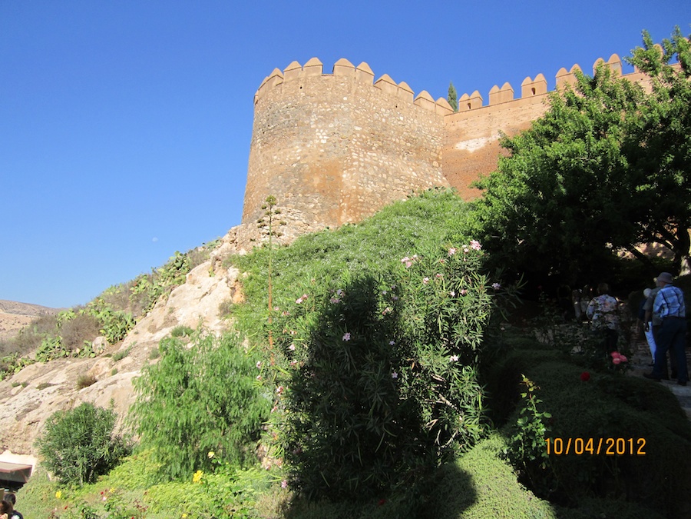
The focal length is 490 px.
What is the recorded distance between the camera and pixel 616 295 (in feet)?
42.6

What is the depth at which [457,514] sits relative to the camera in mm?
4617

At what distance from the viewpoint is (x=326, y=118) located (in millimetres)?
19281

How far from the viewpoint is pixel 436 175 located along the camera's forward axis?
2150 centimetres

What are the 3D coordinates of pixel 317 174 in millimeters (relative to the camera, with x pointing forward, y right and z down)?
(18781, -1063, -3205)

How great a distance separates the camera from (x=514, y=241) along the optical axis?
11.9 metres

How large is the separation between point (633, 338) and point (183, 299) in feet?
43.9

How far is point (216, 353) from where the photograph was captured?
873 centimetres

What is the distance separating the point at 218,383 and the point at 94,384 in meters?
8.05

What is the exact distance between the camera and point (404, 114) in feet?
69.5

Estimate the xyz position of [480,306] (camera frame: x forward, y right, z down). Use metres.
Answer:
(6.12, 1.67, 0.58)

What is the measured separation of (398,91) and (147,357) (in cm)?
1452

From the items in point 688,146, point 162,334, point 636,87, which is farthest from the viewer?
point 162,334

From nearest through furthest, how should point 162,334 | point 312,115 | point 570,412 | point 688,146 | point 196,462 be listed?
point 570,412, point 196,462, point 688,146, point 162,334, point 312,115

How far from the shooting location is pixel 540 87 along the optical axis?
20484mm

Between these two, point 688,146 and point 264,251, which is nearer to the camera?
point 688,146

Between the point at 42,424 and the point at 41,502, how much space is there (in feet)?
13.0

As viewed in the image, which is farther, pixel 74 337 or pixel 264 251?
pixel 74 337

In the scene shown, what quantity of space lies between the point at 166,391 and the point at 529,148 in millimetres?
11269

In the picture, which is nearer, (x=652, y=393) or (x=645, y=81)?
(x=652, y=393)

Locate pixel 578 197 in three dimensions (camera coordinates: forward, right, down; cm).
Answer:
(1116, 525, -138)

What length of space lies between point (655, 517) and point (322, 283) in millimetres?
4664

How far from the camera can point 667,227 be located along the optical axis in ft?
40.9
